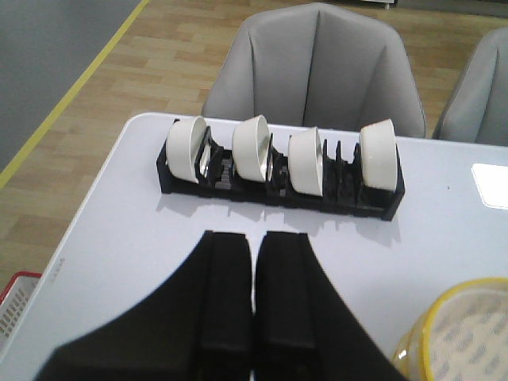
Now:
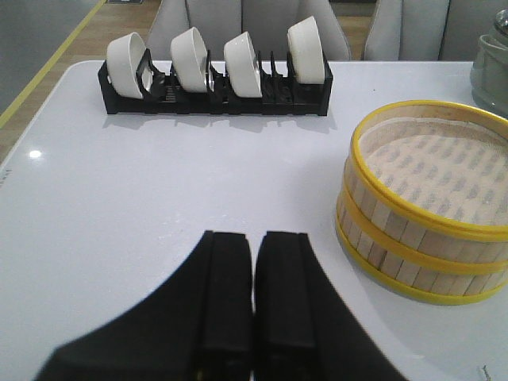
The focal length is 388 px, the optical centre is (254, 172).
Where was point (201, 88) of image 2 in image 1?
[258, 178]
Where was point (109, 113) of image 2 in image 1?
[163, 191]
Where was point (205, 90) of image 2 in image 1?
[262, 180]
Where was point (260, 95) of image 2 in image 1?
[320, 192]
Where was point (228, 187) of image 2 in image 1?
hidden
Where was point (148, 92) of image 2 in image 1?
[203, 176]
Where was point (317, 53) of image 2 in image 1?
[391, 166]
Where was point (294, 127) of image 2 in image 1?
[353, 233]
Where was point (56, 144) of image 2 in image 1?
[109, 229]
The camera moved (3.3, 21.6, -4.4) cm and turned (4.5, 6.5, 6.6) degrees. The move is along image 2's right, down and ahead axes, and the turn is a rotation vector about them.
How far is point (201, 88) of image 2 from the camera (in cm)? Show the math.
In image 1: (258, 178)
Lens distortion: small
Corrected for the turn = (258, 178) rotated by (-4.5, -6.5, -6.6) degrees = (216, 211)
Parallax in y = 211 − 88 = 123 px
Pixels from centre = 211 − 172 = 39 px
Depth = (focal length × move down − pixels from centre × move ahead) ÷ parallax = (388 × 21.6 − 39 × (-4.4)) ÷ 123 = (8380.8 − (-171.6)) ÷ 123 = 8552.4 ÷ 123 = 69.5 cm
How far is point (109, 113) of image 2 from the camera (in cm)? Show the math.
In image 1: (163, 191)
Lens distortion: small
Corrected for the turn = (163, 191) rotated by (-4.5, -6.5, -6.6) degrees = (119, 236)
Parallax in y = 236 − 113 = 123 px
Pixels from centre = 236 − 172 = 64 px
Depth = (focal length × move down − pixels from centre × move ahead) ÷ parallax = (388 × 21.6 − 64 × (-4.4)) ÷ 123 = (8380.8 − (-281.6)) ÷ 123 = 8662.4 ÷ 123 = 70.4 cm
